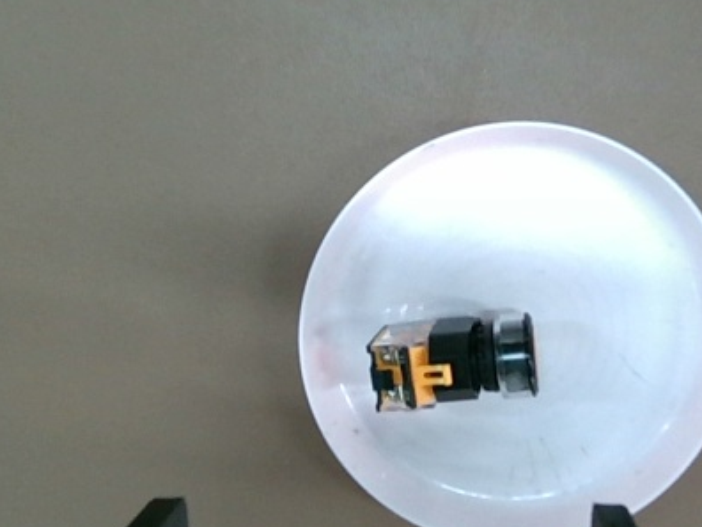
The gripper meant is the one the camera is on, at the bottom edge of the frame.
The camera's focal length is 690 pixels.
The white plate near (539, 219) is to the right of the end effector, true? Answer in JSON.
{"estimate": true}
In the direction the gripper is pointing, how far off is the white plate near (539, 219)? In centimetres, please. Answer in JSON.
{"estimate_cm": 13.9}
